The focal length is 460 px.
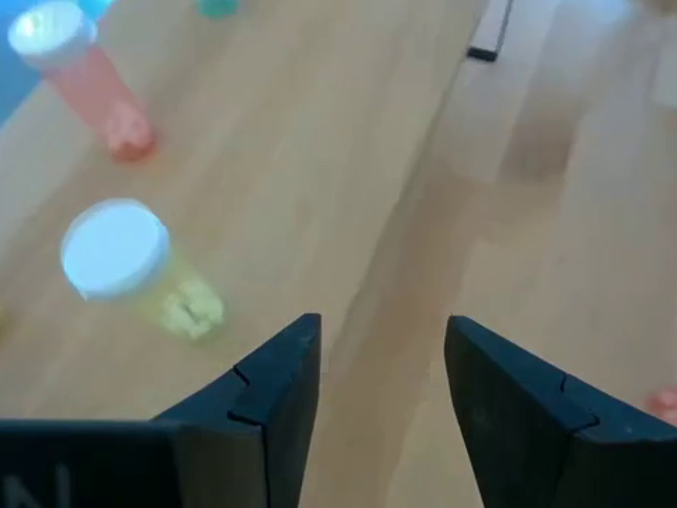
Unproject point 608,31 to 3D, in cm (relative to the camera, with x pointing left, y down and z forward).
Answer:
(-25.2, -20.8, 42.1)

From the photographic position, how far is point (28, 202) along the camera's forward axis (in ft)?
0.700

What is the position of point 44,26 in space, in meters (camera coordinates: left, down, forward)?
(0.110, -0.085, 0.171)

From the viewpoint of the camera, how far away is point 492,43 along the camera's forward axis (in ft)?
1.407

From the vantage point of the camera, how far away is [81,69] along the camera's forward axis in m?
0.173

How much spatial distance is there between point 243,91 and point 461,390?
0.187 metres

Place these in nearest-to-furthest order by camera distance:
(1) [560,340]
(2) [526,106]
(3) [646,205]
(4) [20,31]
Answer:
1. (4) [20,31]
2. (1) [560,340]
3. (3) [646,205]
4. (2) [526,106]

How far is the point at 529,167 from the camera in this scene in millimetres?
366

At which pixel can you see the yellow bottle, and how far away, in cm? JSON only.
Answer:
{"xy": [130, 268], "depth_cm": 12.5}

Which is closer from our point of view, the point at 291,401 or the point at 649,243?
the point at 291,401

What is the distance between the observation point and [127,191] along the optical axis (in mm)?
210

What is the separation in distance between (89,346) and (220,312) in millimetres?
53

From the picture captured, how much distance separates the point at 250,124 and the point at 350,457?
20.9cm

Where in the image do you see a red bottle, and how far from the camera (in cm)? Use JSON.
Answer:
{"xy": [79, 71], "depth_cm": 17.4}

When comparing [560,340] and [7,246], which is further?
[560,340]

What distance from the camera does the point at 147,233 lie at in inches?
5.06

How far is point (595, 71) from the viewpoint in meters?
0.401

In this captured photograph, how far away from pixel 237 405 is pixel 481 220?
12.42 inches

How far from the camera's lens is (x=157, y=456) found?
35mm
